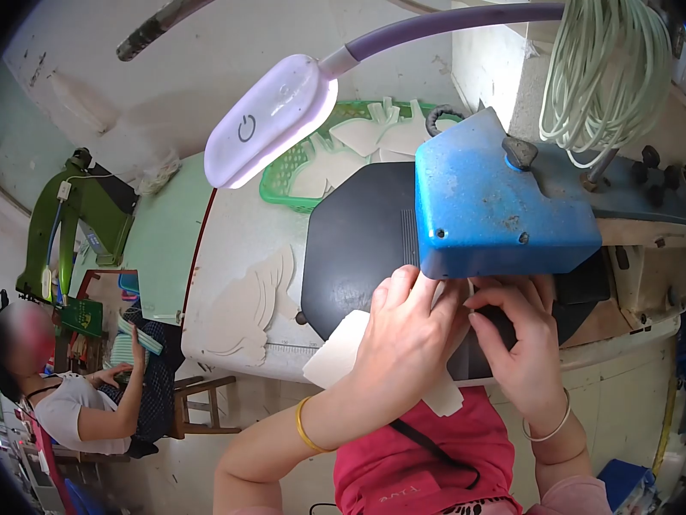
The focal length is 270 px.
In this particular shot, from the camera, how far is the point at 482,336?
0.578 ft

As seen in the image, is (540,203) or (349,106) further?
(349,106)

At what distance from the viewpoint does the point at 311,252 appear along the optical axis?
262 mm

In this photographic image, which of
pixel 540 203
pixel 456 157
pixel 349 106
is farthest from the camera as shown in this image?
pixel 349 106

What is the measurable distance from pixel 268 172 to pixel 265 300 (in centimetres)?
22.8

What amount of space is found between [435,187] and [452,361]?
0.15m

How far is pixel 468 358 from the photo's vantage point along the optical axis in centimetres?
19.7

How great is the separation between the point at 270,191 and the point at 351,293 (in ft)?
0.94

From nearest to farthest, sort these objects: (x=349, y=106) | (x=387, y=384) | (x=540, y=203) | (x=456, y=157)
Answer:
(x=540, y=203), (x=456, y=157), (x=387, y=384), (x=349, y=106)

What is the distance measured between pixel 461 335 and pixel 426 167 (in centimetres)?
14.5

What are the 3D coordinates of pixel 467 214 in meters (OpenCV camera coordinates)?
(0.062, -0.022, 0.121)

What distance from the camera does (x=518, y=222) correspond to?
11.4 cm

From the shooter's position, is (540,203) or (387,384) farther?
(387,384)

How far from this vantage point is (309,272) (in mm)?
255

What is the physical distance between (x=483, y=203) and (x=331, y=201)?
0.18m

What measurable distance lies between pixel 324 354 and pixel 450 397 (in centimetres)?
11.7

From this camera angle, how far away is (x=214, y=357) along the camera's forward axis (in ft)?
1.42

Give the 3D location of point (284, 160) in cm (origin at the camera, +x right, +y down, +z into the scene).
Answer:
(-11.4, -18.8, 47.9)

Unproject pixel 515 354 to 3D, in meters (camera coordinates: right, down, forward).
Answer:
(0.126, 0.071, 0.155)

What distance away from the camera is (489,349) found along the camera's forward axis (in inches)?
6.63

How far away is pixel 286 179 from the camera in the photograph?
19.28 inches

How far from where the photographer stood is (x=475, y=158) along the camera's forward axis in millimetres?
133
